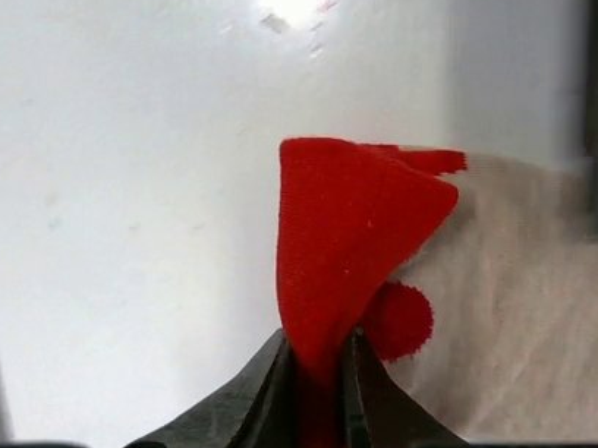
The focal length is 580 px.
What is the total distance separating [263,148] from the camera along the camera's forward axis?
16.6cm

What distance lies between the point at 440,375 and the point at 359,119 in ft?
0.238

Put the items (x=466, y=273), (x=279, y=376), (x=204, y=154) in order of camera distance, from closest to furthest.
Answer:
(x=279, y=376) → (x=466, y=273) → (x=204, y=154)

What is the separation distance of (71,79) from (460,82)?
11.1 centimetres

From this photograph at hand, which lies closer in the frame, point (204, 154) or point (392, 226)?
point (392, 226)

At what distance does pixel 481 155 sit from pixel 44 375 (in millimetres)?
161

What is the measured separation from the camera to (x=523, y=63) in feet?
0.476

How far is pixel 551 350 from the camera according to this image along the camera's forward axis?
14.6 cm

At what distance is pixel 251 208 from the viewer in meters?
0.170

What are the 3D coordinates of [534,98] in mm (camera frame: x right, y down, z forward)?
(60, -32, 146)

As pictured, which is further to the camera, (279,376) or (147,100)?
(147,100)

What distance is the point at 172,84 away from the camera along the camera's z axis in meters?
0.169

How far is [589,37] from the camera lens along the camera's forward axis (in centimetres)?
14.1

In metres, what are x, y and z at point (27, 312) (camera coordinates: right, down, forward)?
(-0.091, 0.030, 0.196)

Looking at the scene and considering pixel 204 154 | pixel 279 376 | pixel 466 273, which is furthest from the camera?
pixel 204 154

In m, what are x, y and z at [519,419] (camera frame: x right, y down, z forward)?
(0.060, 0.053, 0.150)

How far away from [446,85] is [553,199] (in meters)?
0.041

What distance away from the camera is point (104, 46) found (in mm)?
171

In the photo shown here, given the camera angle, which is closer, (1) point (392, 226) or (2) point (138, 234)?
(1) point (392, 226)

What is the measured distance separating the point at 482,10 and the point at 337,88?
4.1cm

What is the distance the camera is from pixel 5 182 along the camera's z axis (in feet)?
0.617

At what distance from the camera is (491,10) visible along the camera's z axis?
5.70 inches

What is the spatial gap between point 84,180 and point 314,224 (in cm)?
9.0
